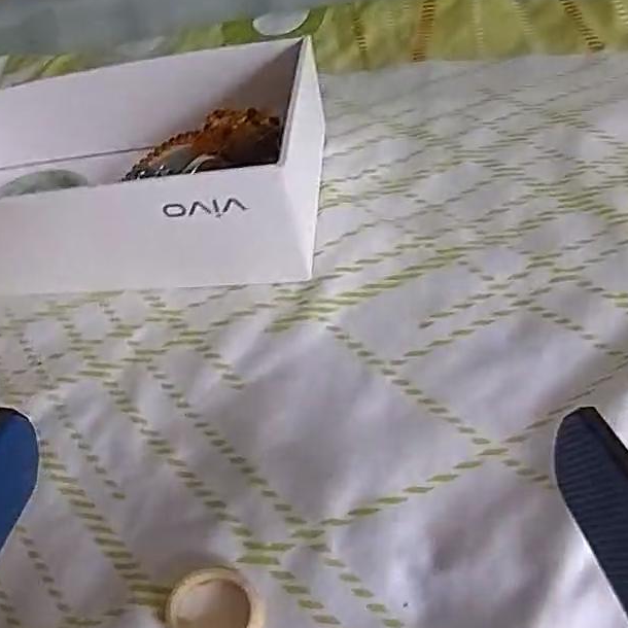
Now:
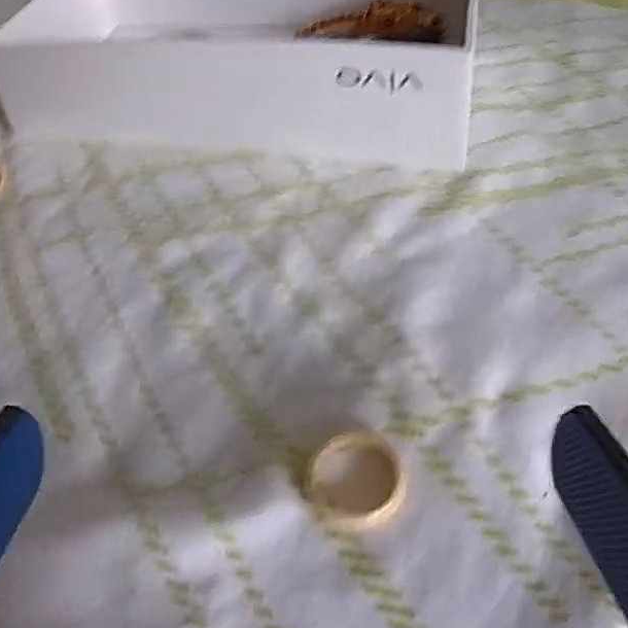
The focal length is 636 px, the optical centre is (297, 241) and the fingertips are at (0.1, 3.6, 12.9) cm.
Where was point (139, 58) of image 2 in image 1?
out of view
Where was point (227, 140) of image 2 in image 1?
[84, 283]
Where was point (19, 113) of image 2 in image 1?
out of view
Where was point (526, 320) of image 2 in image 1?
[377, 428]
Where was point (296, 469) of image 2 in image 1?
[159, 608]
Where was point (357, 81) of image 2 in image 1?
[184, 213]
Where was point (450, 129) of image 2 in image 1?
[288, 239]
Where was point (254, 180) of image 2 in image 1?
[111, 320]
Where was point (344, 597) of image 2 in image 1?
out of view
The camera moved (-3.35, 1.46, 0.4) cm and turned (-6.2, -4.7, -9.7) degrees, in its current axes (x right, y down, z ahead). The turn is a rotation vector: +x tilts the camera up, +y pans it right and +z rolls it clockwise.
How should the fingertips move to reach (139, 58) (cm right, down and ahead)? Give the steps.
Same point in image 1: out of view, so can't triangulate
Depth by eye: about 20.5 cm
Right of the camera: about -5.4 cm
Down from the camera: about -6.2 cm
From the fingertips = (right, down, depth) - fingertips = (-5.4, -6.2, 20.5) - (0.1, 3.6, 12.9) = (-5.5, -9.8, 7.6) cm
Between the fingers? no
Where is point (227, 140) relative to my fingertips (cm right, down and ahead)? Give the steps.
Same point in image 1: (84, 283)
Lens distortion: too large to triangulate
Depth by eye: about 22.1 cm
Right of the camera = (x - centre x) * depth / focal length = (227 - 297) * 22.1 / 636 = -2.4 cm
Down from the camera = (y - centre y) * depth / focal length = (140 - 241) * 22.1 / 636 = -3.5 cm
From the fingertips = (right, down, depth) - fingertips = (-2.4, -3.5, 22.1) - (0.1, 3.6, 12.9) = (-2.5, -7.1, 9.2) cm
Between the fingers? no
